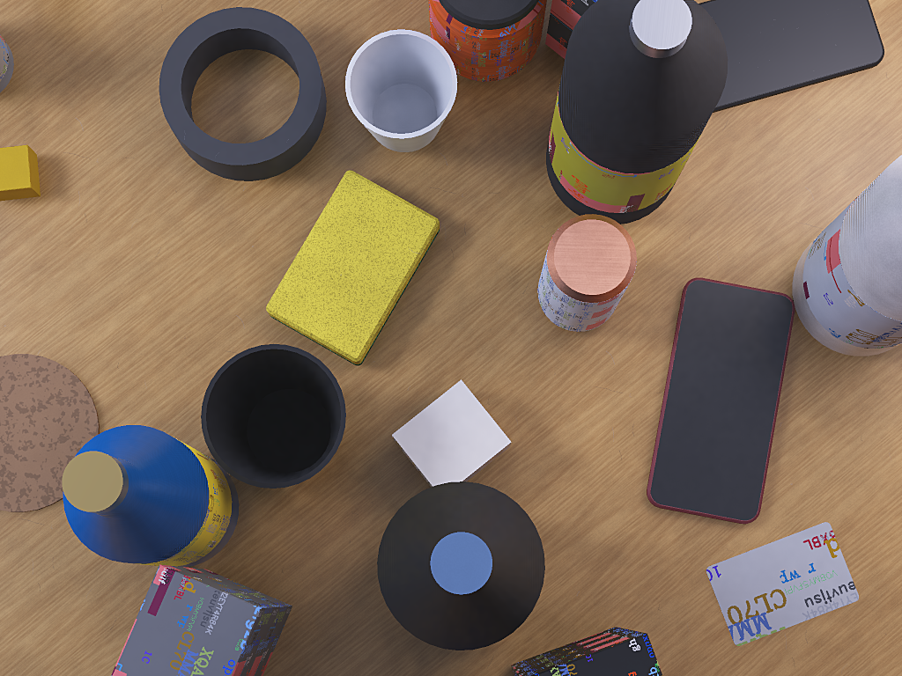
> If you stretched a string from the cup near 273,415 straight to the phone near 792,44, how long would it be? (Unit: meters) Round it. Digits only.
0.4
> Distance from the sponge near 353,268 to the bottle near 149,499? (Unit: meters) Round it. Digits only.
0.3
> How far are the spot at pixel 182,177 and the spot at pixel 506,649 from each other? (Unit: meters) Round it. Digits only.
0.4
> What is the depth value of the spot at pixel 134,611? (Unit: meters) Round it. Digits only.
1.2
